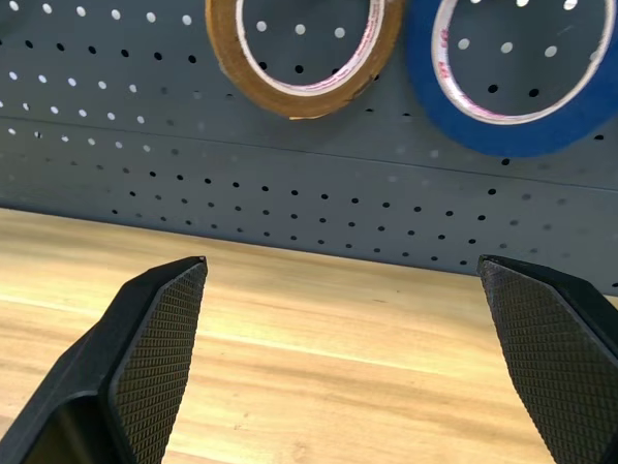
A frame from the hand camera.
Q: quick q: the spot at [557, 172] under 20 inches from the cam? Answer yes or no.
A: yes
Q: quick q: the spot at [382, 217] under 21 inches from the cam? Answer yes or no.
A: yes
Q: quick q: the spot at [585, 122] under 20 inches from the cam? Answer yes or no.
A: yes
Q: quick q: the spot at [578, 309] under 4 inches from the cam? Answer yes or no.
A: yes
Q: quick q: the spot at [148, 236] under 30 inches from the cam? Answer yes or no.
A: yes
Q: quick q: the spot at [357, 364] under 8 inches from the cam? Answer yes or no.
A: no
